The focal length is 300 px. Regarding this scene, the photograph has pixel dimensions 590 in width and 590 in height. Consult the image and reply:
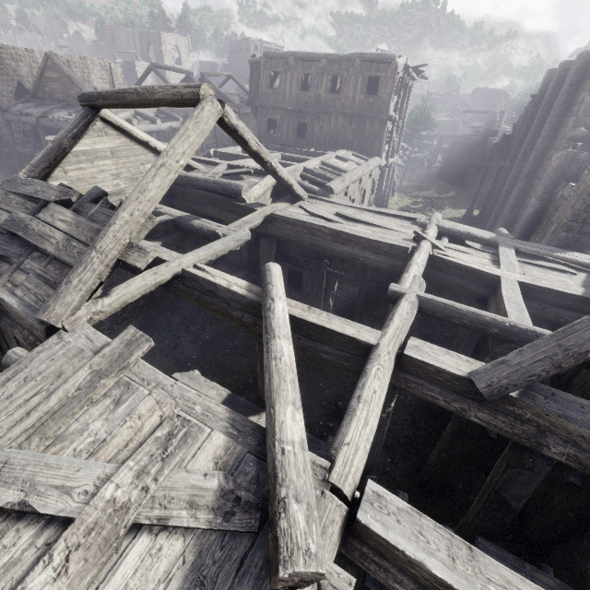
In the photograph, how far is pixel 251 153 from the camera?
302 inches

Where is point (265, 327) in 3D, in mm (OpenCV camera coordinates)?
(-460, 502, 4527)

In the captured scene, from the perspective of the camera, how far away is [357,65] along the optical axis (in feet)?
58.2

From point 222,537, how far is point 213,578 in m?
0.27

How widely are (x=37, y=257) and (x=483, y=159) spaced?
39705 mm

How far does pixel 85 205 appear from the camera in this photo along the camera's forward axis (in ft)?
20.2

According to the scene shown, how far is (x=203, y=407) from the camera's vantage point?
366 centimetres

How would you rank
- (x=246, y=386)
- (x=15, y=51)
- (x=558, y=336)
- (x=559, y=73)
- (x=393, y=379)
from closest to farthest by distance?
(x=558, y=336) → (x=393, y=379) → (x=246, y=386) → (x=559, y=73) → (x=15, y=51)

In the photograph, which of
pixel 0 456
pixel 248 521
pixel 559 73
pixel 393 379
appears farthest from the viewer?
pixel 559 73

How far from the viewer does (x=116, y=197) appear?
31.3 ft

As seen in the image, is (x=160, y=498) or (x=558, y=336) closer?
(x=160, y=498)

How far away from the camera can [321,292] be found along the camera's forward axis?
13164mm

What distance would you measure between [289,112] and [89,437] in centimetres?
2259

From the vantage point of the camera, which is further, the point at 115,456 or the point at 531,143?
the point at 531,143

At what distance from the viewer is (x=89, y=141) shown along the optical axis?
848 cm

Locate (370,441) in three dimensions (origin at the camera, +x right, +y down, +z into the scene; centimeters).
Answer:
(87, 170, 344)

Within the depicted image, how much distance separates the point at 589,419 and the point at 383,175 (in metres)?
21.0

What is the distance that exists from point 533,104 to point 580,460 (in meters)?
28.2

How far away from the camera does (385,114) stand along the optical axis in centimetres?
1819

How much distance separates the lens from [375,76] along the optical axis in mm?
19281

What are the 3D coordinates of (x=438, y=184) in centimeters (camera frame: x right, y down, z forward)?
(1853, -1424, 3812)

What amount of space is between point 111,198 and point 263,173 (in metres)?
5.37

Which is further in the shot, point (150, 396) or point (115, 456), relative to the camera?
point (150, 396)
